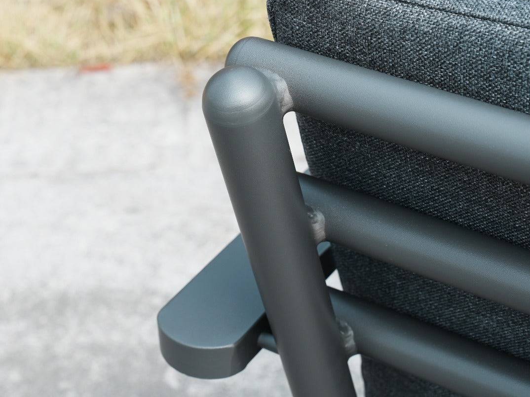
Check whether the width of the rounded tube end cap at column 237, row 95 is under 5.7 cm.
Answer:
yes
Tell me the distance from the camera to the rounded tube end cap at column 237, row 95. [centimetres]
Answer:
It's 69.1 cm away.
